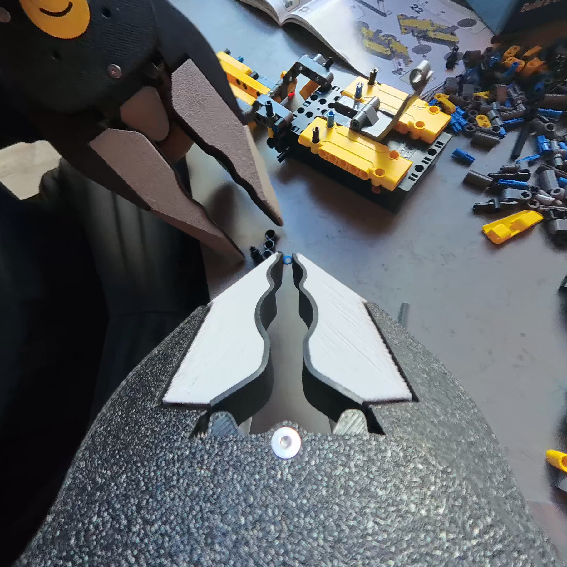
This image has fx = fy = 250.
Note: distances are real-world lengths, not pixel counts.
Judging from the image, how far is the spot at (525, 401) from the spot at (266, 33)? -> approximately 38.3 cm
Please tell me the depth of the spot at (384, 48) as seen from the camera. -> approximately 23.1 cm
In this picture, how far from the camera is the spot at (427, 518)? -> approximately 4.2 cm
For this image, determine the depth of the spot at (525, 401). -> approximately 13.2 cm
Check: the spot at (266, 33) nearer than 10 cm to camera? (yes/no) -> no
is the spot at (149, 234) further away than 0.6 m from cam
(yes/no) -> no
